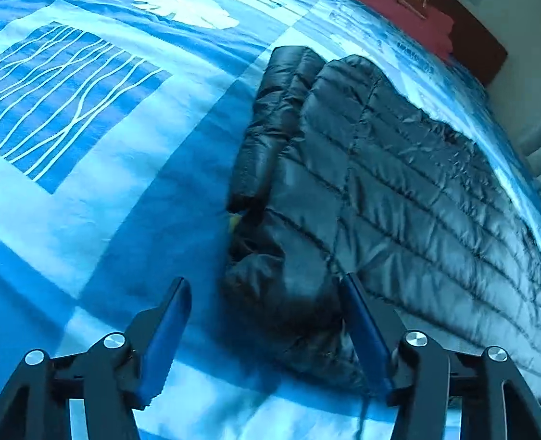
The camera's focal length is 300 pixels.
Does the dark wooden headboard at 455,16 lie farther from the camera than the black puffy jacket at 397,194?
Yes

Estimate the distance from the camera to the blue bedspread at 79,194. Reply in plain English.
The blue bedspread at 79,194 lies at roughly 13.8 centimetres from the camera.

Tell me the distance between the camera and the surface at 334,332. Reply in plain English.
The picture puts the surface at 334,332 at a depth of 12.4 centimetres.

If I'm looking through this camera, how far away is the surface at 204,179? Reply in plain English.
Relative to the camera, the surface at 204,179 sits at a depth of 18.0 centimetres.

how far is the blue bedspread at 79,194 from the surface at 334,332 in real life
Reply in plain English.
The blue bedspread at 79,194 lies at a distance from the surface at 334,332 of about 14.9 centimetres.

